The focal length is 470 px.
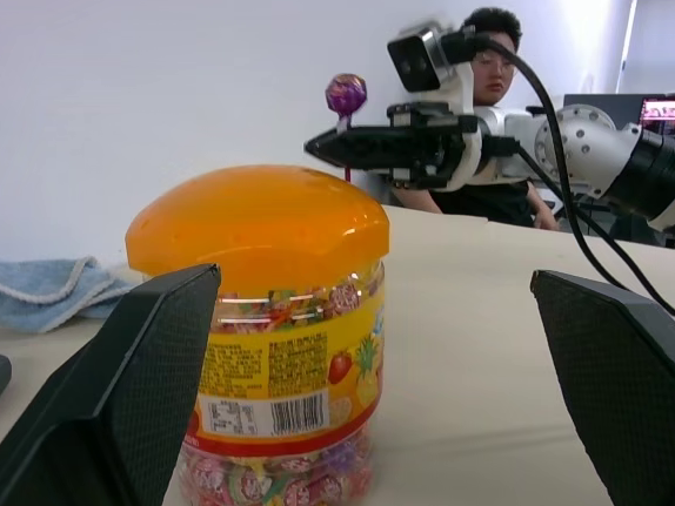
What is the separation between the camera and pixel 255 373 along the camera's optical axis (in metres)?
0.222

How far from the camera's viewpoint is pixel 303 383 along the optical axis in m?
0.230

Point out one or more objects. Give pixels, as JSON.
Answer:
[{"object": "person", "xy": [493, 65]}]

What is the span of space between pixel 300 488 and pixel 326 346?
0.303ft

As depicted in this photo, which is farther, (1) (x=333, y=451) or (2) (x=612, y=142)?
(2) (x=612, y=142)

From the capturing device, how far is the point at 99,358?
6.3 centimetres

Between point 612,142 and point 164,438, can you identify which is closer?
point 164,438

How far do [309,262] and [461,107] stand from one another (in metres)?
0.185

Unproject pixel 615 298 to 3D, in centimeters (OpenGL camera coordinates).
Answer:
(4.6, -0.8, -7.4)

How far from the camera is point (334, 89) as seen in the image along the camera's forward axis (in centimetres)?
29.0

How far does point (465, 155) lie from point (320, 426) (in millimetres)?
206

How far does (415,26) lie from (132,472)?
31.9 centimetres

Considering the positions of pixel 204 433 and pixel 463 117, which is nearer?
pixel 204 433

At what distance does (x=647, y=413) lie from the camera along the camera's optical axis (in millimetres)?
65

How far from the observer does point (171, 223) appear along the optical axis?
210mm

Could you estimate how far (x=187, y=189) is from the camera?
0.759 feet

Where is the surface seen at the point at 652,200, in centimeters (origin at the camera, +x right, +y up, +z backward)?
(23.2, 3.9, -33.2)

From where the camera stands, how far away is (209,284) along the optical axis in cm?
9.9
